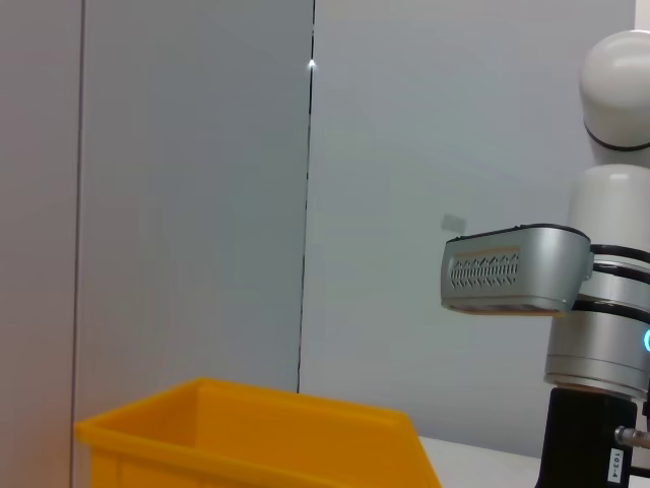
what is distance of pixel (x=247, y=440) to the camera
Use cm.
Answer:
Roughly 50.3cm.
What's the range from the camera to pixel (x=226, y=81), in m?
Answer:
The camera is 0.662m from pixel (x=226, y=81).
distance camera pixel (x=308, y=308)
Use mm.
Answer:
Roughly 877mm.
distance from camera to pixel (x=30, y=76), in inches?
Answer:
17.0in from the camera.
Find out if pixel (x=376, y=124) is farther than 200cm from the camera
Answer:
Nope.
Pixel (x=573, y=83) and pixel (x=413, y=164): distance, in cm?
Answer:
Roughly 21.8cm.
